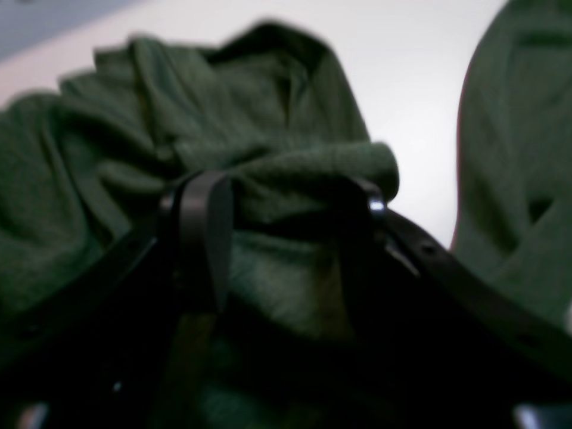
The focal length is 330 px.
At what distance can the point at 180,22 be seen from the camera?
0.277 metres

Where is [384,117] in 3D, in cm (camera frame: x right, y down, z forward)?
(6.3, -6.3, 21.2)

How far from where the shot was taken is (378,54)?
0.234m

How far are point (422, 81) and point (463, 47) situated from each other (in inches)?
1.61

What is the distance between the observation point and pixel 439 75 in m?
0.220

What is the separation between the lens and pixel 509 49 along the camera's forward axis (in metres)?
0.191

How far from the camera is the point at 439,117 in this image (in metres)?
0.206

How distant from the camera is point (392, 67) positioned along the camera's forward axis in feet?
0.749

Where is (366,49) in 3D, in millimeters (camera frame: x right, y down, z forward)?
(58, -120, 238)

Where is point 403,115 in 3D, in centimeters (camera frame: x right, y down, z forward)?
(7.5, -6.3, 21.1)

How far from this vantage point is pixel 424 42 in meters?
0.234

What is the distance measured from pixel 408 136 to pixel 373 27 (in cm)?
10.3

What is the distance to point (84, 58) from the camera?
275mm

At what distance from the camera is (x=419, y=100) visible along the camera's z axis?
0.214 m
